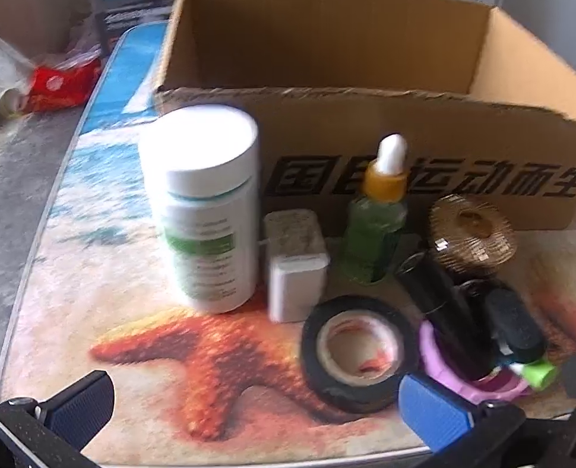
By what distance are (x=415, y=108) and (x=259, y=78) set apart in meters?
0.25

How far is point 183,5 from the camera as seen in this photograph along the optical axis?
328 millimetres

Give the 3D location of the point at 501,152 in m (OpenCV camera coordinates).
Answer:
(0.137, -0.054, 0.258)

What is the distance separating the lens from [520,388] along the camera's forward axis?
21.7 cm

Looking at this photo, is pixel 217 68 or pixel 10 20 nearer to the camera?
pixel 217 68

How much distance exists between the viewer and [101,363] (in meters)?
0.24

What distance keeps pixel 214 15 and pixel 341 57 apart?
137 mm

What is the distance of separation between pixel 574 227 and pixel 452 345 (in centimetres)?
21.9

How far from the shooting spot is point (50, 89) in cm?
119.1

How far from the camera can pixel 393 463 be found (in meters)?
0.21

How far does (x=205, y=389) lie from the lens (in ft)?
0.76

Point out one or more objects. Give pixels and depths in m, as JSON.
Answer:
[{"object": "gold-lidded jar", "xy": [470, 235], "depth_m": 0.259}, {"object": "open cardboard box", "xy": [432, 146], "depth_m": 0.251}, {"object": "white charger plug", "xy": [295, 265], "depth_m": 0.229}, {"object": "black tape roll", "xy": [357, 351], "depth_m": 0.245}, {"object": "green dropper bottle", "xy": [378, 217], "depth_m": 0.245}, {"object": "purple cup", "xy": [473, 378], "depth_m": 0.224}]

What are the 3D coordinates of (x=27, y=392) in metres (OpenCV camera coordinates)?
(-0.153, 0.091, 0.216)

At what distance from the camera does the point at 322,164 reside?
25.6 centimetres

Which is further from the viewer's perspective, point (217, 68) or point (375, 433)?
point (217, 68)

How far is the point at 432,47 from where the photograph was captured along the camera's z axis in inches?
17.03

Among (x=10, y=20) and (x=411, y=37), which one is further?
(x=10, y=20)

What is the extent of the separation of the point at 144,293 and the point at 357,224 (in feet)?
0.46
